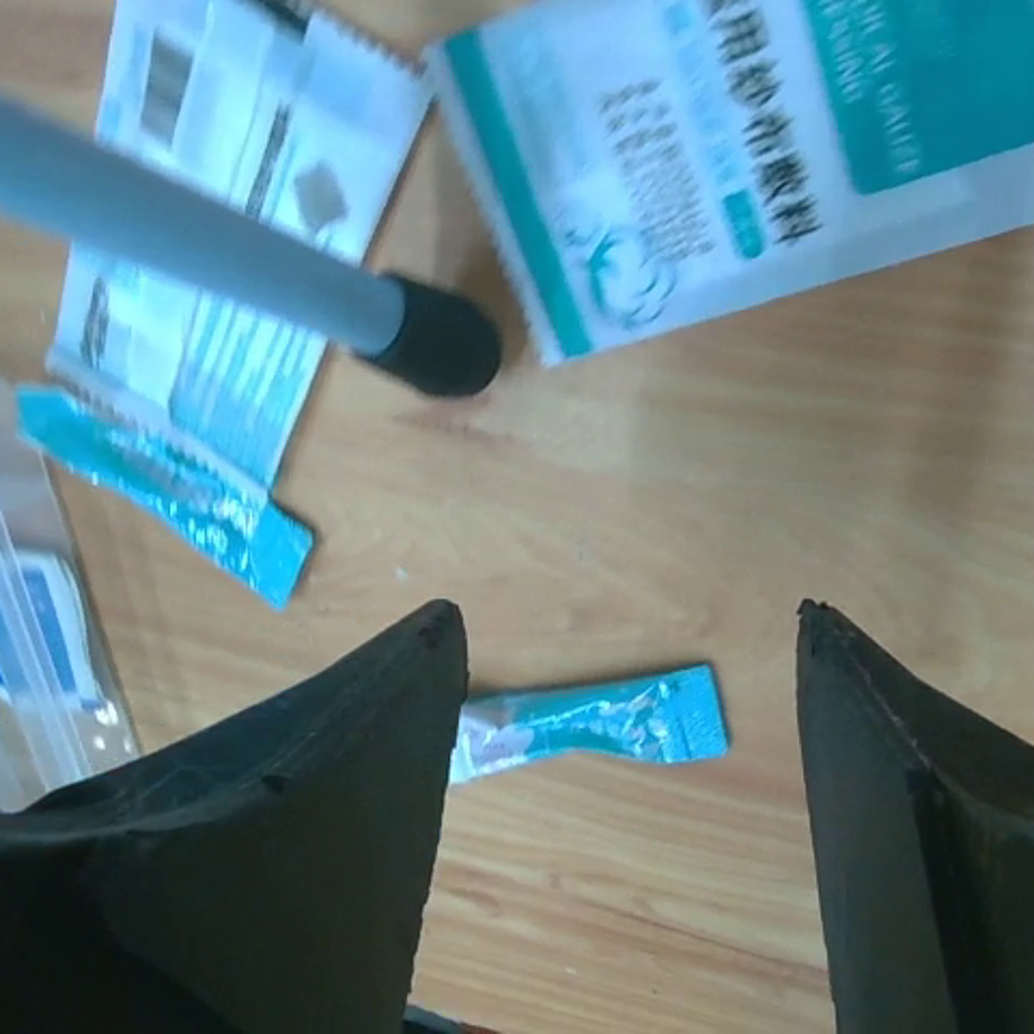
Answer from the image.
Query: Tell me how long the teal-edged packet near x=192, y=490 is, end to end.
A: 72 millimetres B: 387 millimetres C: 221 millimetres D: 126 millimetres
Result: A
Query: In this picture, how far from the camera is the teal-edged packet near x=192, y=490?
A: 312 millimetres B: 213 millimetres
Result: B
